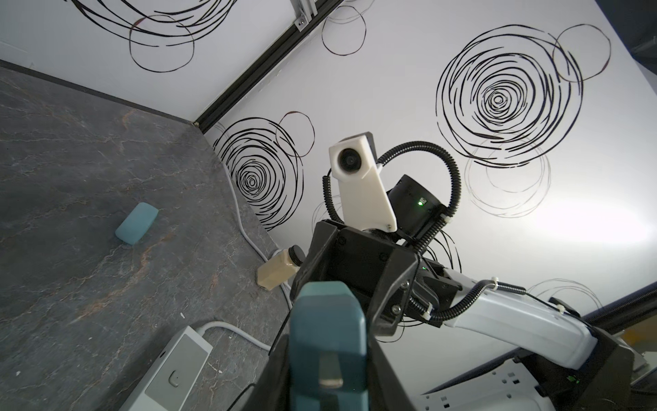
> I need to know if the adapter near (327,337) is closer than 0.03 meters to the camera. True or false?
false
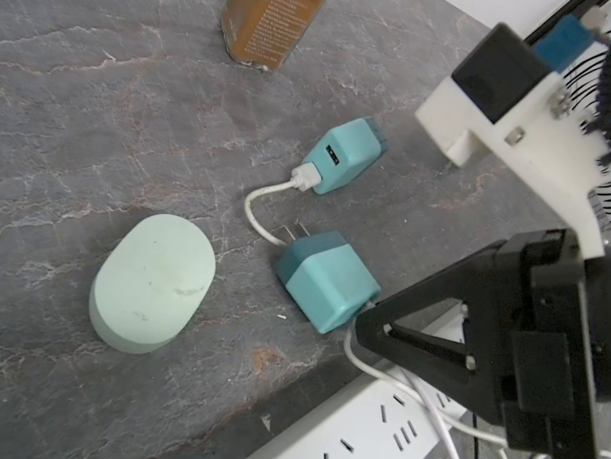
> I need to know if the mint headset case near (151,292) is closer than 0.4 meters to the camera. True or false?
true
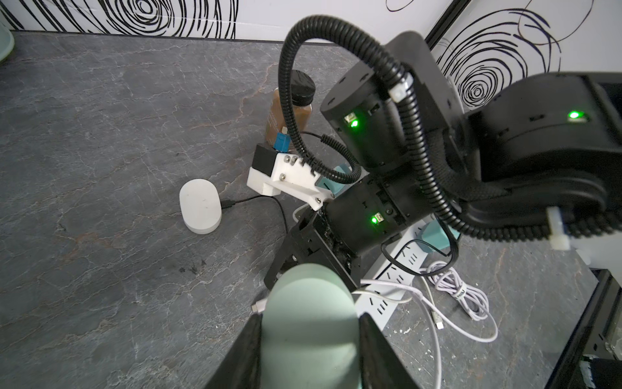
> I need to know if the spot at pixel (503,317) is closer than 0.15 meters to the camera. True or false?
false
